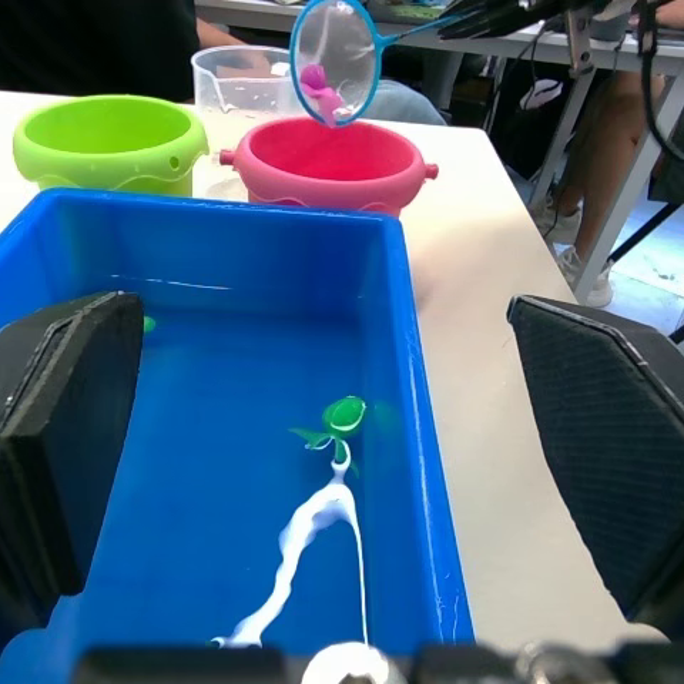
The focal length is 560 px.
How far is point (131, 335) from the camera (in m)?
0.091
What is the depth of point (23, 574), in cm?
6.3
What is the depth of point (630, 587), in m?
0.067
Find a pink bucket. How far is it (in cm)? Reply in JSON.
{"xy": [304, 163], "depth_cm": 39.1}
